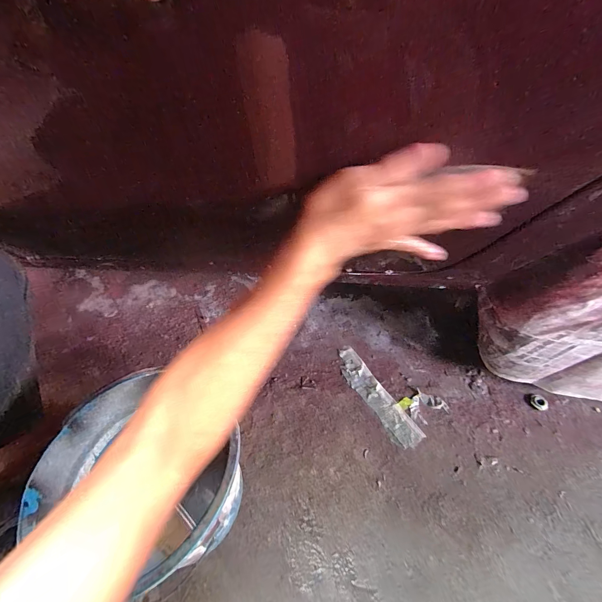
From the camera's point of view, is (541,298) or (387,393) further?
(387,393)

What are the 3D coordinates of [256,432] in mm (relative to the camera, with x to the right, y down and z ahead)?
(-93, 276, 639)

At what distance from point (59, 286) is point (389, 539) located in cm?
106.0

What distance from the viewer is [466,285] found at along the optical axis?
18.17 inches

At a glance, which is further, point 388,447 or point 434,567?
point 388,447

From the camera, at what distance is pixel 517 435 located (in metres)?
0.59

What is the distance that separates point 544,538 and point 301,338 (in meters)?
0.56

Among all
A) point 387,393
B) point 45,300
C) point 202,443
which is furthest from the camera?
point 45,300

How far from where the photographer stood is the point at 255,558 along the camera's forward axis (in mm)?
498

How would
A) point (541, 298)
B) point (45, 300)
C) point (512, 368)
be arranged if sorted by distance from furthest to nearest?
point (45, 300) > point (512, 368) > point (541, 298)

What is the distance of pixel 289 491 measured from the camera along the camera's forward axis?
565mm

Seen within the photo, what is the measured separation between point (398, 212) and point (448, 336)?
0.54 metres

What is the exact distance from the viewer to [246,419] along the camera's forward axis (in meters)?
0.65

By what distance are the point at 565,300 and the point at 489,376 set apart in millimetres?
315

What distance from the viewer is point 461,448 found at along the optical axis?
0.59 m

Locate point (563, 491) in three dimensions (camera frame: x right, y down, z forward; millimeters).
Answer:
(454, 330, 526)

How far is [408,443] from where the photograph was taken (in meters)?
0.60

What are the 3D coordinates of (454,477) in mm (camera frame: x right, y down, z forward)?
(281, 324, 558)

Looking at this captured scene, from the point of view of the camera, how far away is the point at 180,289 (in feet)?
2.92

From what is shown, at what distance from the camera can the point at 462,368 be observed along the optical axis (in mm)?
688

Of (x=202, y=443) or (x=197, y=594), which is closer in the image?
(x=202, y=443)

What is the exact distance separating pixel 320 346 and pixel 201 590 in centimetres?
49.0

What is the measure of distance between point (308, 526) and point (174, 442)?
411mm
